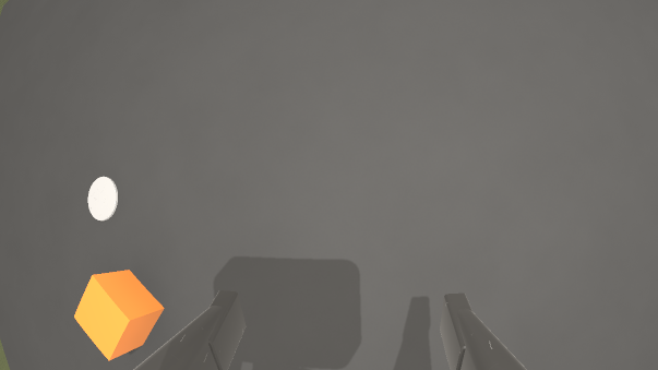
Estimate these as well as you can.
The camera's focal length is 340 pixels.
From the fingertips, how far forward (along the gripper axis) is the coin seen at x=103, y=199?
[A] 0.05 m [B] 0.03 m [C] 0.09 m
A
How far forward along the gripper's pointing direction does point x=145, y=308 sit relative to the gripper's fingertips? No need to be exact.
0.02 m
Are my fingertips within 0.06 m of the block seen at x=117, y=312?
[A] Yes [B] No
B
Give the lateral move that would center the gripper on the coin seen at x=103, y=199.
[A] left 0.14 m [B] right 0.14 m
A
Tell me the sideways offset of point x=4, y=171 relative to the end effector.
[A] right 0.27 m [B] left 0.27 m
B
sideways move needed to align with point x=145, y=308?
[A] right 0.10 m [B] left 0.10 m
B
